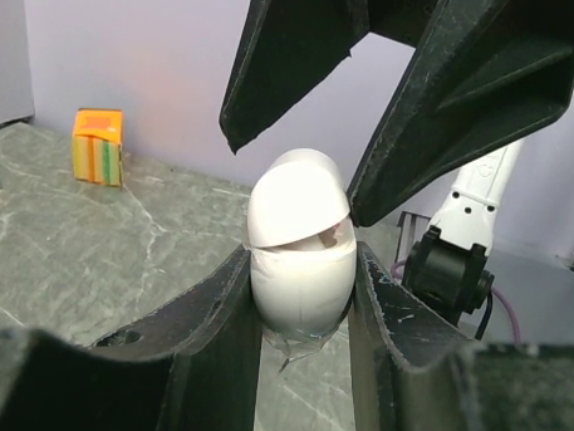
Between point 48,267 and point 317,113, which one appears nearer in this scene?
point 48,267

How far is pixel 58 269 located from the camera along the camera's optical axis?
0.603 metres

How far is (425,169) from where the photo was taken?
0.461 feet

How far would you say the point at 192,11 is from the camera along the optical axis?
2.525 ft

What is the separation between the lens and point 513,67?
0.425ft

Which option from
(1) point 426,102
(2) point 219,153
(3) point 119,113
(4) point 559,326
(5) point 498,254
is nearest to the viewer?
(1) point 426,102

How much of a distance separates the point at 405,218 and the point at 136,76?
1.704 ft

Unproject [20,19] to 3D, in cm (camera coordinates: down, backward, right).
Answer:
(-33.5, -85.8, -45.3)

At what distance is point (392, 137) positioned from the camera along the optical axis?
12.2 centimetres

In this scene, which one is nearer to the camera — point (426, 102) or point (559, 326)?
point (426, 102)

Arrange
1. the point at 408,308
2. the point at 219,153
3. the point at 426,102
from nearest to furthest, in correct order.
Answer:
the point at 408,308
the point at 426,102
the point at 219,153

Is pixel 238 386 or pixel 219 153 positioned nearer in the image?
pixel 238 386

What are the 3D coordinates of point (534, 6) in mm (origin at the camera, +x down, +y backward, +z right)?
(-58, -129, 69)

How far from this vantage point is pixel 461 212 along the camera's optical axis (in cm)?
47.0

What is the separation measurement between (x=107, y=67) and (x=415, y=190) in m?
0.838

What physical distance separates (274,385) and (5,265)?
344 millimetres

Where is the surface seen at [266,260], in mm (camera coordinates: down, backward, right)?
(9, -104, -4)

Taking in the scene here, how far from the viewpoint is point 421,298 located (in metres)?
0.509

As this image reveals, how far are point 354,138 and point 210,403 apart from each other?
735 millimetres

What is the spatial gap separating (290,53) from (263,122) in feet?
0.084

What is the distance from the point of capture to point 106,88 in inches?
34.76

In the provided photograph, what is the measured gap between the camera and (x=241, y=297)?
0.104 m

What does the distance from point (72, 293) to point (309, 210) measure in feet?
1.742
